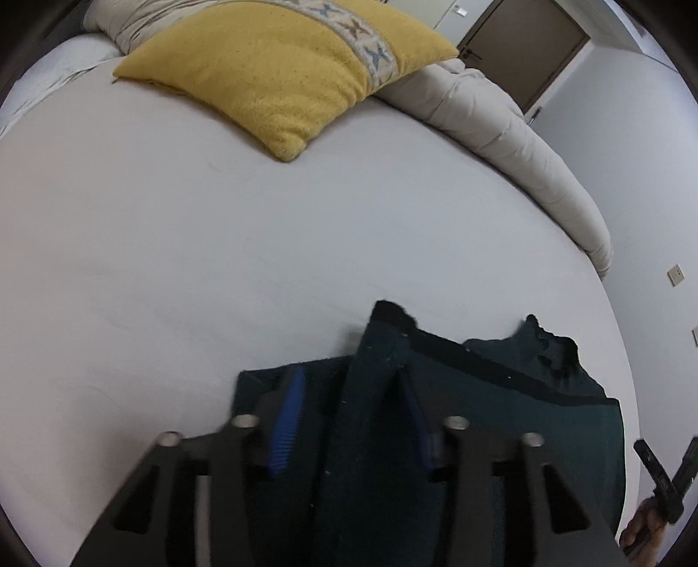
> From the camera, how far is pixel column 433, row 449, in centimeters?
6.5cm.
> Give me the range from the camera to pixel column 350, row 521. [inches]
3.2in.
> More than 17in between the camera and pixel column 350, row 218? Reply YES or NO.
NO.
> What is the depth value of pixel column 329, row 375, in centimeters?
11.7cm.
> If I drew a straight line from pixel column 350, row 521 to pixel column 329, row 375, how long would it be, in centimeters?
6.7cm.
